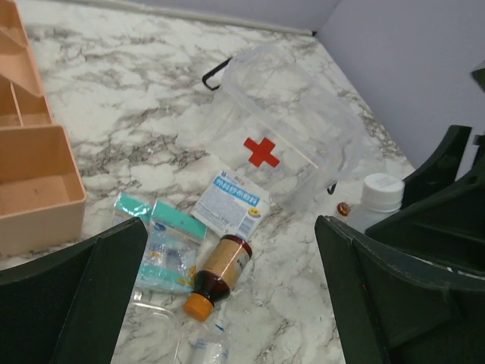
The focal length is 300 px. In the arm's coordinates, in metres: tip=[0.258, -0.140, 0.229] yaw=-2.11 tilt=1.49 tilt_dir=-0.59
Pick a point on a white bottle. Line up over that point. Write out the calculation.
White bottle: pixel (374, 197)
Spot straight below the gripper: (143, 310)
Offset right in the image ≈ 0.120 m
Offset up in the image ≈ 0.049 m
Image right, in the arm's axes = (cos(yaw), sin(yaw)) = (cos(-2.11), sin(-2.11)) = (-0.513, -0.858)
Image up, in the arm's axes = (-sin(yaw), cos(yaw)) = (0.858, -0.513)
Move = offset right · image right + offset up · image up = 0.120 · (-0.513, -0.858) + 0.049 · (0.858, -0.513) = (-0.020, -0.128) m
New position = tip + move = (0.258, -0.140) + (-0.020, -0.128) = (0.238, -0.268) m
Distance to move = √((-0.020)² + (-0.128)²) = 0.130 m
Already lined up (within 0.02 m)? 0.130 ≥ 0.02, so no
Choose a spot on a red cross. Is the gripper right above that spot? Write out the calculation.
Red cross: pixel (261, 152)
Spot straight below the gripper: (143, 310)
Offset right in the image ≈ 0.113 m
Offset up in the image ≈ 0.206 m
Image right, in the arm's axes = (cos(yaw), sin(yaw)) = (cos(-2.11), sin(-2.11)) = (-0.513, -0.858)
Image up, in the arm's axes = (-sin(yaw), cos(yaw)) = (0.858, -0.513)
Move = offset right · image right + offset up · image up = 0.113 · (-0.513, -0.858) + 0.206 · (0.858, -0.513) = (0.119, -0.203) m
New position = tip + move = (0.258, -0.140) + (0.119, -0.203) = (0.377, -0.343) m
Distance to move = √(0.119² + (-0.203)²) = 0.235 m
Lined up (within 0.02 m)? 0.235 ≥ 0.02, so no
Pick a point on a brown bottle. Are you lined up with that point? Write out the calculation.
Brown bottle: pixel (220, 273)
Spot straight below the gripper: (143, 310)
Offset right in the image ≈ 0.067 m
Offset up in the image ≈ 0.036 m
Image right, in the arm's axes = (cos(yaw), sin(yaw)) = (cos(-2.11), sin(-2.11)) = (-0.513, -0.858)
Image up, in the arm's axes = (-sin(yaw), cos(yaw)) = (0.858, -0.513)
Move = offset right · image right + offset up · image up = 0.067 · (-0.513, -0.858) + 0.036 · (0.858, -0.513) = (-0.003, -0.076) m
New position = tip + move = (0.258, -0.140) + (-0.003, -0.076) = (0.255, -0.216) m
Distance to move = √((-0.003)² + (-0.076)²) = 0.076 m
Lined up (within 0.02 m)? 0.076 ≥ 0.02, so no
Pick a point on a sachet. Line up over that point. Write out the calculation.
Sachet: pixel (229, 205)
Spot straight below the gripper: (143, 310)
Offset right in the image ≈ 0.089 m
Offset up in the image ≈ 0.142 m
Image right, in the arm's axes = (cos(yaw), sin(yaw)) = (cos(-2.11), sin(-2.11)) = (-0.513, -0.858)
Image up, in the arm's axes = (-sin(yaw), cos(yaw)) = (0.858, -0.513)
Move = offset right · image right + offset up · image up = 0.089 · (-0.513, -0.858) + 0.142 · (0.858, -0.513) = (0.076, -0.149) m
New position = tip + move = (0.258, -0.140) + (0.076, -0.149) = (0.334, -0.289) m
Distance to move = √(0.076² + (-0.149)²) = 0.167 m
Already lined up (within 0.02 m)? 0.167 ≥ 0.02, so no
